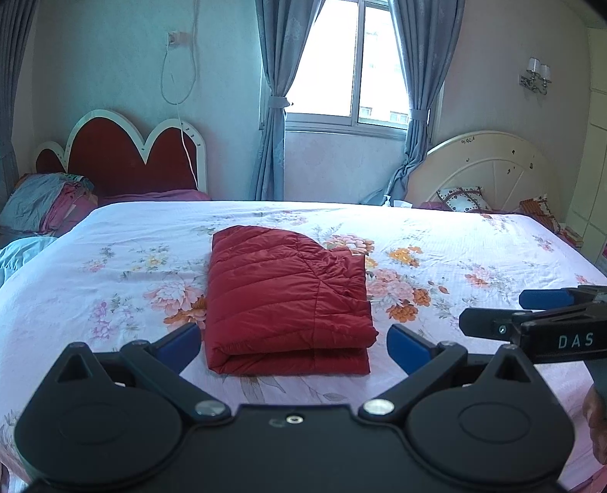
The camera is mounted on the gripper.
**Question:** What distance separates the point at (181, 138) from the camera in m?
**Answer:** around 1.38 m

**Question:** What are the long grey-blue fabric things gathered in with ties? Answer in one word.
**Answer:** Curtains

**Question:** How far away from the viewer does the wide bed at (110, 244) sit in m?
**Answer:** around 0.55 m

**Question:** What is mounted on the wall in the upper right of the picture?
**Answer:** A wall lamp

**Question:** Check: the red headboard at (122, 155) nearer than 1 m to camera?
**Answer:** no

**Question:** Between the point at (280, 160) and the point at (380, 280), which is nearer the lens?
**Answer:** the point at (380, 280)

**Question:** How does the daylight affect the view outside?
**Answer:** The daylight is so bright that the view outside is mostly washed out to white.

